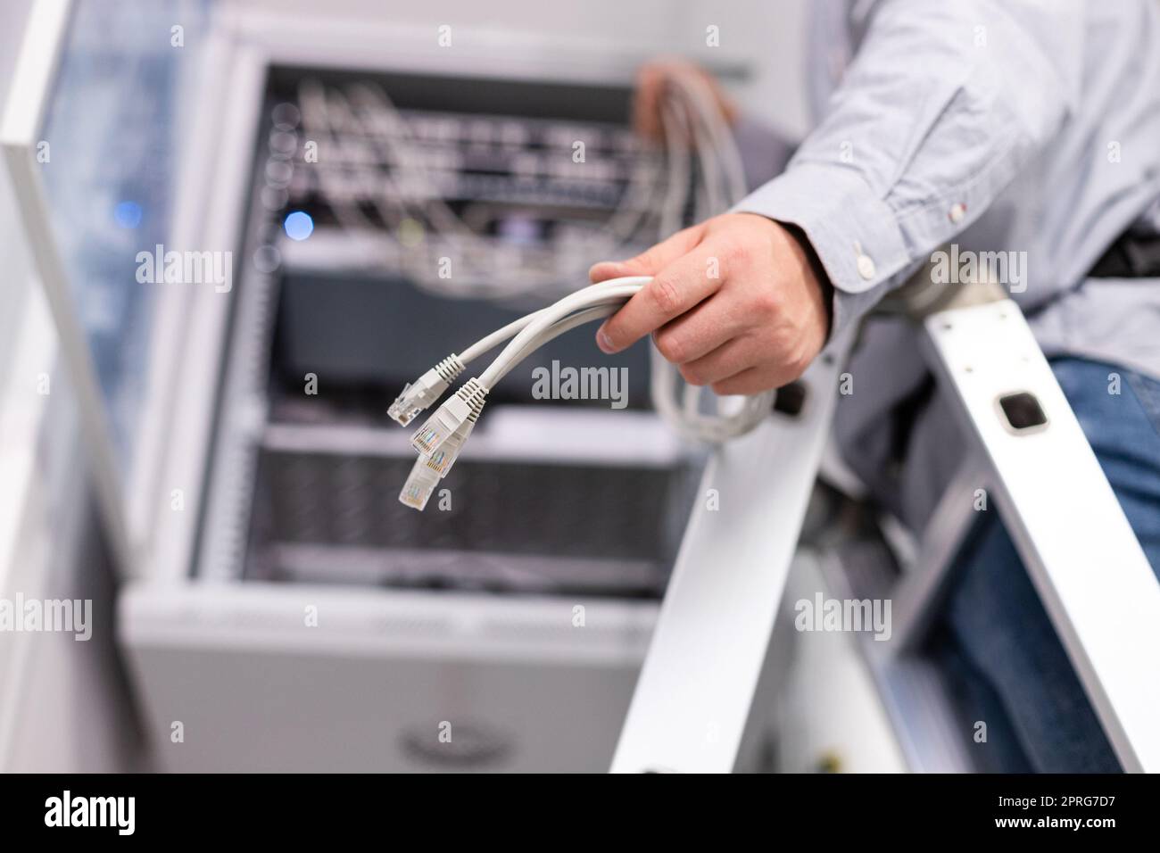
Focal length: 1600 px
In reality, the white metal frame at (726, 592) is 5.6 cm wide.
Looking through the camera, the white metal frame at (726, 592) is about 83.1 cm away.
